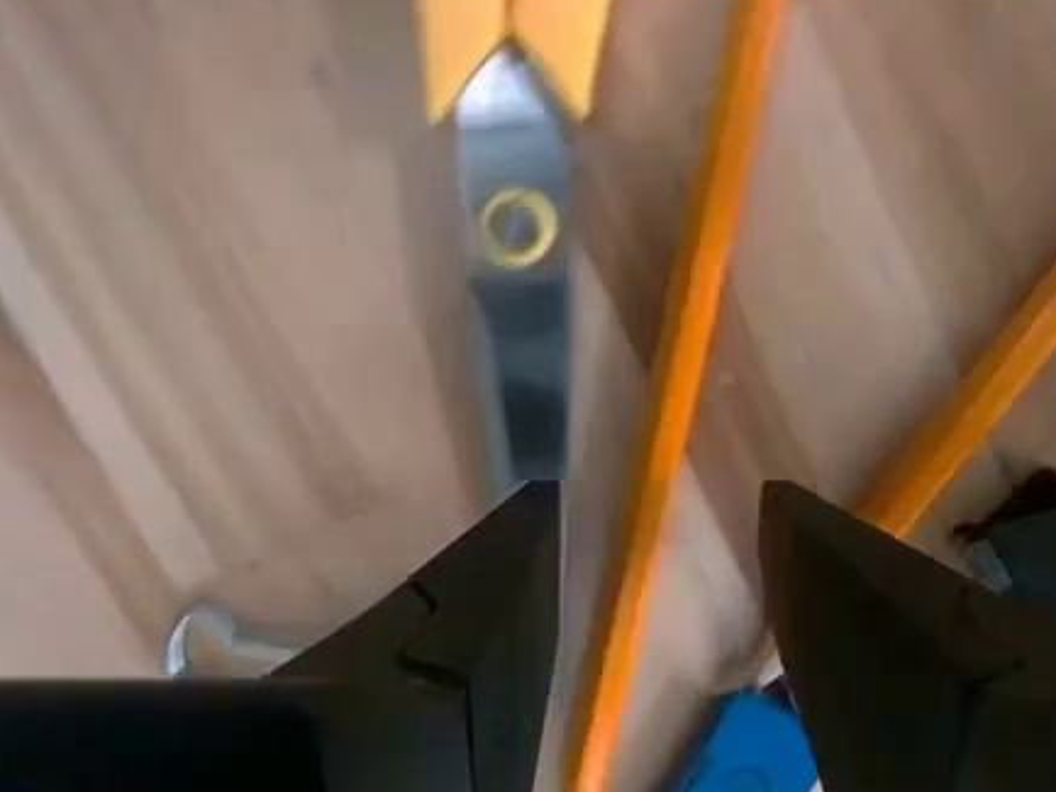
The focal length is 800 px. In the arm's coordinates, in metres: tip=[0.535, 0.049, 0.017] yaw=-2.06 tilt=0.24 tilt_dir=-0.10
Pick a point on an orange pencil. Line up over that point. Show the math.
Orange pencil: pixel (686, 352)
Going straight down, the gripper lands at: (674, 494)
Gap right in the image ~ 0.001 m
Gap up in the image ~ 0.021 m
Image right, in the arm's axes = (cos(yaw), sin(yaw)) = (cos(-2.06), sin(-2.06)) = (-0.470, -0.883)
Image up, in the arm's axes = (-sin(yaw), cos(yaw)) = (0.883, -0.470)
Move = gap right * image right + gap up * image up = 0.001 * (-0.470, -0.883) + 0.021 * (0.883, -0.470) = (0.018, -0.011) m
Target = tip + move = (0.535, 0.049) + (0.018, -0.011) = (0.553, 0.038) m
Distance to move = sqrt(0.018**2 + (-0.011)**2) = 0.021 m
Lined up to begin with (within 0.02 m)? 0.021 >= 0.02, so no
